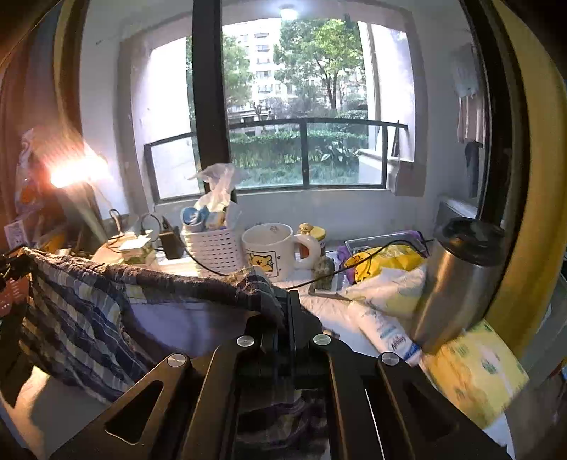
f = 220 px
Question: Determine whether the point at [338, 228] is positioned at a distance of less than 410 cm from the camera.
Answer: Yep

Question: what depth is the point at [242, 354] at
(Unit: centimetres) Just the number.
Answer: 7.1

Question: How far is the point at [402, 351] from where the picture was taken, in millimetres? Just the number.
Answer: 218

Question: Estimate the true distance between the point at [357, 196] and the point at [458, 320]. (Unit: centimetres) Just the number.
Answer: 178.2

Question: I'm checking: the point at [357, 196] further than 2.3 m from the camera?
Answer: Nope

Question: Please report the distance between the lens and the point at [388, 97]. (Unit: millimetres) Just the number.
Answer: 1720

